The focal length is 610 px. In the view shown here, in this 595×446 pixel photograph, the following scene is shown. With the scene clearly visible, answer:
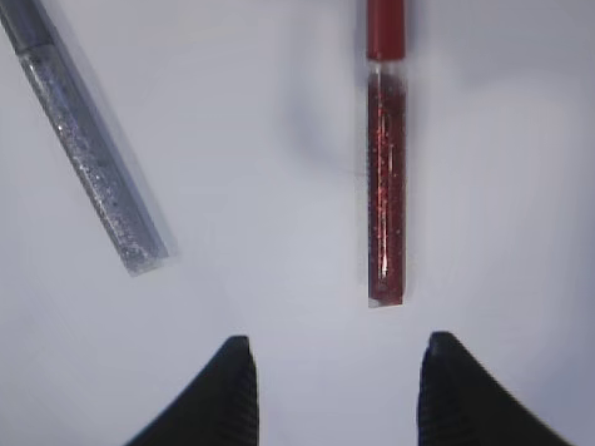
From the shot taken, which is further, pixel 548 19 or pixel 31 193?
pixel 31 193

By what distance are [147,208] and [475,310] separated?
14.2cm

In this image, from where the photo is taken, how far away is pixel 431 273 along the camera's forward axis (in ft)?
0.81

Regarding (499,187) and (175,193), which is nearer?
(499,187)

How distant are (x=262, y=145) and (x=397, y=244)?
0.07 metres

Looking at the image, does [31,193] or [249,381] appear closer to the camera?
[249,381]

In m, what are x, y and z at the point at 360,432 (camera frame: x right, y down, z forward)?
(0.028, 0.095, 0.276)

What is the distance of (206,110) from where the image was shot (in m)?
0.25

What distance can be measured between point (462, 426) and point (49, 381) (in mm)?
262

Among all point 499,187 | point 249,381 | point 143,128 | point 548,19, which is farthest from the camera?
point 143,128

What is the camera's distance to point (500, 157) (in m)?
0.23

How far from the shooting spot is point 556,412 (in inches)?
10.00

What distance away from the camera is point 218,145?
0.819 ft

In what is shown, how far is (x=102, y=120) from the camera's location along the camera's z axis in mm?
255

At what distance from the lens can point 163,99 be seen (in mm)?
249

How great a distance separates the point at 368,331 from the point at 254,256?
58 millimetres

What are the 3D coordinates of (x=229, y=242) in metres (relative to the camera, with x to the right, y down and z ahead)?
(-0.028, 0.008, 0.262)

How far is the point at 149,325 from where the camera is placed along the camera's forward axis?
282mm

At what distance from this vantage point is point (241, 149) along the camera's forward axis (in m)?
0.25

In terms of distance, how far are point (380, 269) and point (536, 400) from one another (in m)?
0.09

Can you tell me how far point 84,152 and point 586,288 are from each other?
0.21m

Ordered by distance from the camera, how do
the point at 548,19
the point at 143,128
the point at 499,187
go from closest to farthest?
the point at 548,19 < the point at 499,187 < the point at 143,128

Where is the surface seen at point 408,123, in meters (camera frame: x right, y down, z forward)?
(0.042, -0.038, 0.231)
